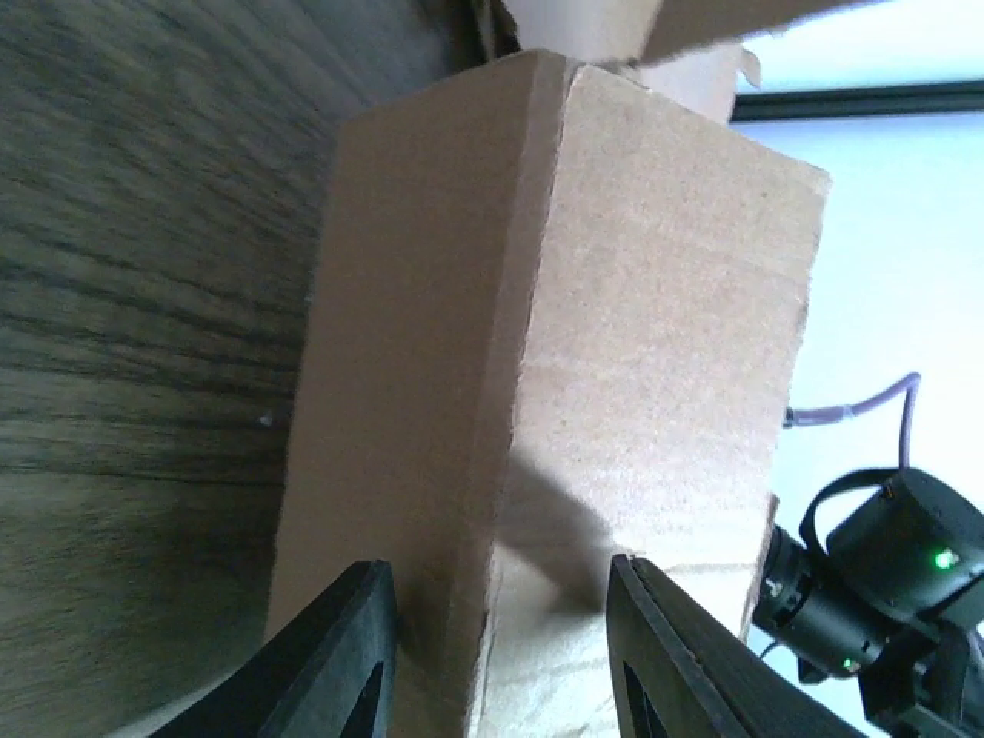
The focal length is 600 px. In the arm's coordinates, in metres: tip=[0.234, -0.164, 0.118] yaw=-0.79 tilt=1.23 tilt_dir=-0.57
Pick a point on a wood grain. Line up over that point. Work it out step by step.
Wood grain: pixel (169, 129)
Spot straight below the gripper: (502, 593)
Gap right in the image ≈ 0.049 m (as if seen from straight overhead; perspective puts the point's pixel left of the landing spot)
Gap up in the image ≈ 0.084 m
Image right, in the arm's axes = (cos(yaw), sin(yaw)) = (cos(-0.79), sin(-0.79)) = (0.704, -0.710)
Image up, in the arm's axes = (-sin(yaw), cos(yaw)) = (0.710, 0.704)
Move = gap right × image right + gap up × image up = 0.049 × (0.704, -0.710) + 0.084 × (0.710, 0.704) = (0.094, 0.024) m
Target = tip + move = (0.234, -0.164) + (0.094, 0.024) = (0.328, -0.140) m
Distance to move = √(0.094² + 0.024²) = 0.097 m
Already lined up (within 0.02 m)? 0.097 ≥ 0.02, so no
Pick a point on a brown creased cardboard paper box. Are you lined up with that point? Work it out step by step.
Brown creased cardboard paper box: pixel (541, 465)
Spot straight below the gripper: (502, 593)
Gap right in the image ≈ -0.002 m
Gap up in the image ≈ 0.023 m
Image right, in the arm's axes = (cos(yaw), sin(yaw)) = (cos(-0.79), sin(-0.79)) = (0.704, -0.710)
Image up, in the arm's axes = (-sin(yaw), cos(yaw)) = (0.710, 0.704)
Move = gap right × image right + gap up × image up = -0.002 × (0.704, -0.710) + 0.023 × (0.710, 0.704) = (0.015, 0.018) m
Target = tip + move = (0.234, -0.164) + (0.015, 0.018) = (0.249, -0.146) m
Distance to move = √(0.015² + 0.018²) = 0.023 m
Lined up (within 0.02 m)? 0.023 ≥ 0.02, so no
